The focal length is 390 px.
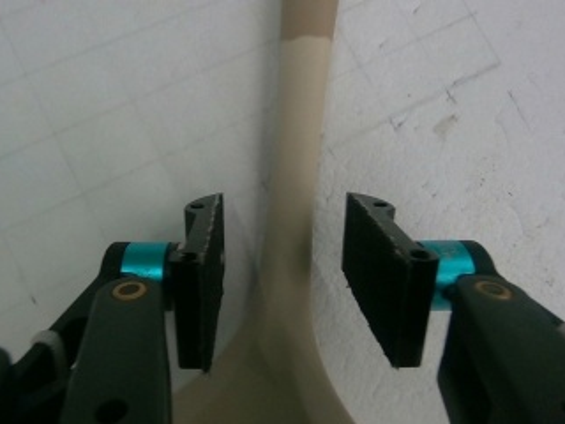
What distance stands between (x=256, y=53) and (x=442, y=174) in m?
0.069

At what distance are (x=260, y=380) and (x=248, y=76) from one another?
0.085 metres

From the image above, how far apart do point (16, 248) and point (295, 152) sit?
0.266ft

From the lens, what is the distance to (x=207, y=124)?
11.1 cm

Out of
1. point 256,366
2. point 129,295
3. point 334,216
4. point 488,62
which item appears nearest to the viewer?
point 129,295

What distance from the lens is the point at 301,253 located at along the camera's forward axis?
0.328ft

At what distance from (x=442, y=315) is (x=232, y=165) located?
70mm

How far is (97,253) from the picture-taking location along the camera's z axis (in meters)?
0.099

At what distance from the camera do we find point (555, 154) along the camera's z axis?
5.37 inches

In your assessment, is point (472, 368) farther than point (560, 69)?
No

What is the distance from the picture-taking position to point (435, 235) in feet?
0.401

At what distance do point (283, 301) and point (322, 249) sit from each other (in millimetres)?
17

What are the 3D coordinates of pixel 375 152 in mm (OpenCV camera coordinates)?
(28, -18, 122)

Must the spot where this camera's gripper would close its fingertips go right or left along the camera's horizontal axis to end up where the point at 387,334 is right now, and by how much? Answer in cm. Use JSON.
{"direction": "right", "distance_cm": 2.3}

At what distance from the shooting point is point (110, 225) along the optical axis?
10.1cm

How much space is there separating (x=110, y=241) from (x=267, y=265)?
0.043 m

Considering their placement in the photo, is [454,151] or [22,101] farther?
[454,151]

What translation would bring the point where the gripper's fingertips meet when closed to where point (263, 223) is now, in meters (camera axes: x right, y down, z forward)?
(-0.003, -0.003, -0.007)

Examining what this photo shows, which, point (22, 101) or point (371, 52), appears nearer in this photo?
point (22, 101)

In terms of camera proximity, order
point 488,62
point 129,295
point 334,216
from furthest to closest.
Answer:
point 488,62, point 334,216, point 129,295

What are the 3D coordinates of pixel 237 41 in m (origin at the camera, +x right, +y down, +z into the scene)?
(-0.014, -0.052, 0.117)

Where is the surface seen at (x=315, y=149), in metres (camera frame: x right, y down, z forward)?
(0.009, -0.019, 0.117)

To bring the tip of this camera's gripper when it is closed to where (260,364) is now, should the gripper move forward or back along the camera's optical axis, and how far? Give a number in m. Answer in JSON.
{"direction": "back", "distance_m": 0.023}

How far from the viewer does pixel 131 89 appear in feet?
0.353

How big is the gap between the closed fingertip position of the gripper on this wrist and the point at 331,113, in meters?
0.041

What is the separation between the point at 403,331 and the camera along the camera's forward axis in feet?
0.240

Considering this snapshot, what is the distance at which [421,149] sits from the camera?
0.126 metres
